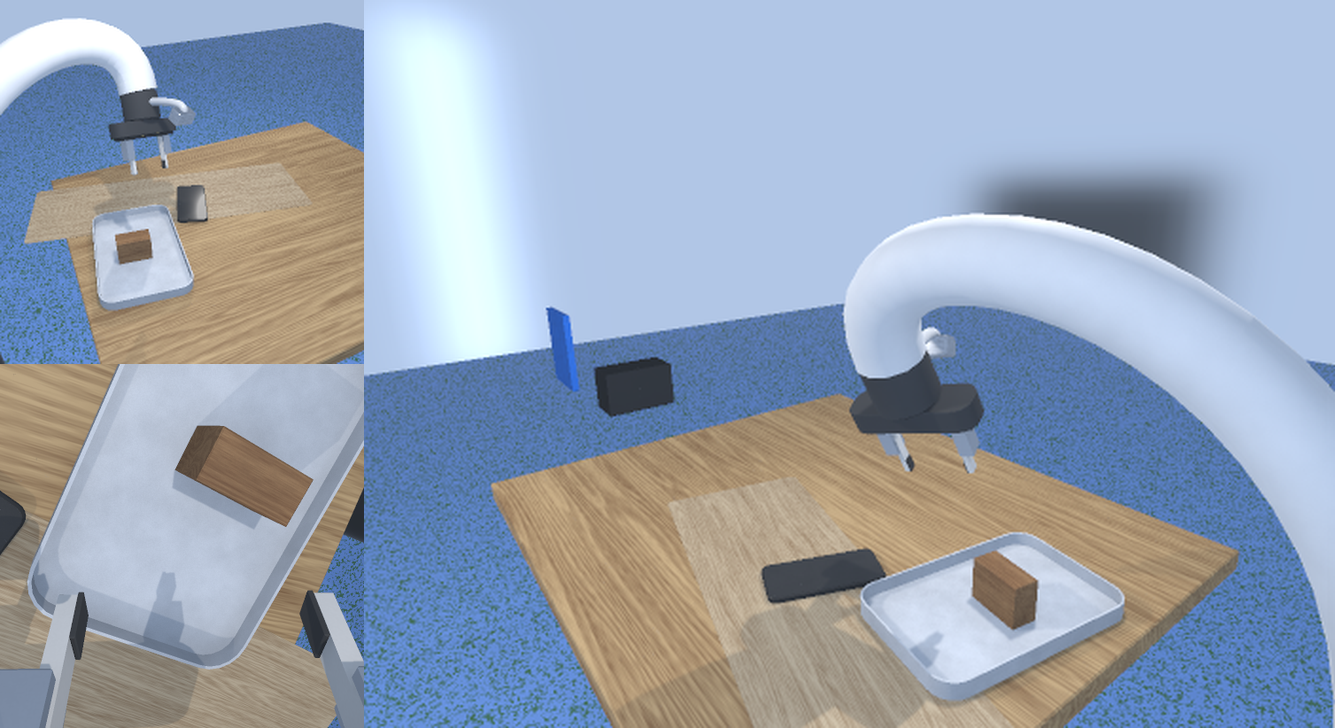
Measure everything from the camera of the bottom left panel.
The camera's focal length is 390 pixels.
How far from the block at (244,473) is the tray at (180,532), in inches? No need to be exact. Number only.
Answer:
3
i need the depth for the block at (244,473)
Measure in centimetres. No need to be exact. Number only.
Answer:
23
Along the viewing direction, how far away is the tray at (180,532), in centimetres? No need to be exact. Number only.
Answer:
29
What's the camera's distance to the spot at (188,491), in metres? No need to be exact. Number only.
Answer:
0.28
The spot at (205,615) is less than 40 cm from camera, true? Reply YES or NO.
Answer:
YES.
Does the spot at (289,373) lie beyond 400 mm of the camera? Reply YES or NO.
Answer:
NO.
